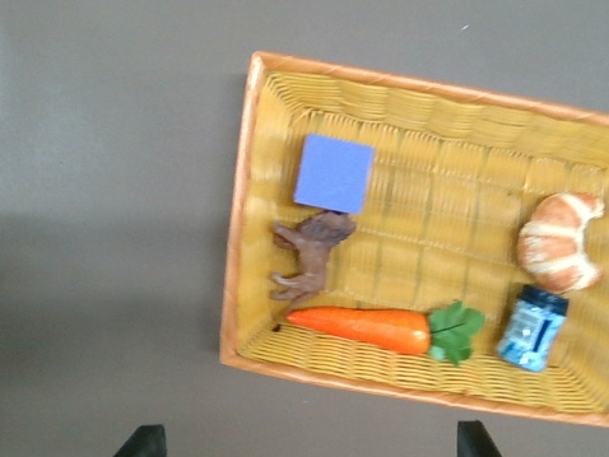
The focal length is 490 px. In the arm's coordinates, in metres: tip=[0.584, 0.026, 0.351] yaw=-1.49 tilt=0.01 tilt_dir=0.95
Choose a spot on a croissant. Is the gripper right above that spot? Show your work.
Croissant: at (552, 255)
Where the gripper would land: (335, 271)
Offset right in the image ≈ 0.204 m
Offset up in the image ≈ 0.020 m
Image right, in the arm's axes = (cos(yaw), sin(yaw)) = (cos(-1.49), sin(-1.49)) = (0.081, -0.997)
Image up, in the arm's axes = (-sin(yaw), cos(yaw)) = (0.997, 0.081)
Move = offset right · image right + offset up · image up = 0.204 · (0.081, -0.997) + 0.020 · (0.997, 0.081) = (0.036, -0.202) m
Goal = tip + move = (0.584, 0.026) + (0.036, -0.202) = (0.620, -0.176) m
Length of the move = √(0.036² + (-0.202)²) = 0.205 m
Lined up (within 0.02 m)? 0.205 ≥ 0.02, so no
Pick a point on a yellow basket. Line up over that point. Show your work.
Yellow basket: at (466, 158)
Where the gripper would land: (335, 271)
Offset right in the image ≈ 0.133 m
Offset up in the image ≈ 0.113 m
Image right, in the arm's axes = (cos(yaw), sin(yaw)) = (cos(-1.49), sin(-1.49)) = (0.081, -0.997)
Image up, in the arm's axes = (-sin(yaw), cos(yaw)) = (0.997, 0.081)
Move = offset right · image right + offset up · image up = 0.133 · (0.081, -0.997) + 0.113 · (0.997, 0.081) = (0.123, -0.123) m
Goal = tip + move = (0.584, 0.026) + (0.123, -0.123) = (0.707, -0.097) m
Length of the move = √(0.123² + (-0.123)²) = 0.174 m
Already lined up (within 0.02 m)? 0.174 ≥ 0.02, so no
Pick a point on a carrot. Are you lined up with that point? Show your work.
Carrot: at (441, 334)
Where the gripper would land: (335, 271)
Offset right in the image ≈ 0.105 m
Offset up in the image ≈ -0.059 m
Image right, in the arm's axes = (cos(yaw), sin(yaw)) = (cos(-1.49), sin(-1.49)) = (0.081, -0.997)
Image up, in the arm's axes = (-sin(yaw), cos(yaw)) = (0.997, 0.081)
Move = offset right · image right + offset up · image up = 0.105 · (0.081, -0.997) + (-0.059) · (0.997, 0.081) = (-0.050, -0.109) m
Goal = tip + move = (0.584, 0.026) + (-0.050, -0.109) = (0.534, -0.083) m
Length of the move = √((-0.050)² + (-0.109)²) = 0.120 m
Lined up (within 0.02 m)? 0.120 ≥ 0.02, so no
